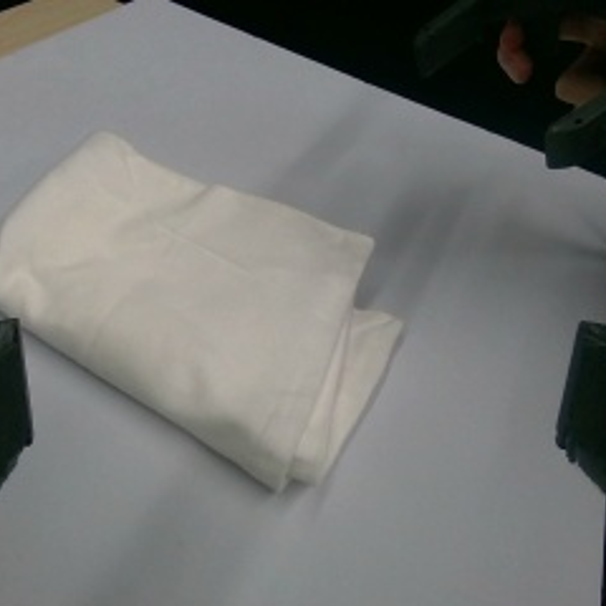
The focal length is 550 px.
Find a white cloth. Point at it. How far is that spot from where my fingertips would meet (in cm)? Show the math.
Where the fingertips would meet: at (291, 339), depth ≈ 11.4 cm
White cloth: at (180, 281), depth ≈ 29.0 cm
Ahead = object depth - fingertip depth = 29.0 - 11.4 = 17.6 cm
Right of the fingertips ≈ -4.4 cm
Down from the fingertips ≈ -1.9 cm
Straight-line distance = √(ahead² + right² + down²) = √(17.6² + (-4.4)² + (-1.9)²) = 18.2 cm
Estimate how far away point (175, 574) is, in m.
0.22
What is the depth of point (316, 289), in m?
0.30
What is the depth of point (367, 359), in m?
0.29
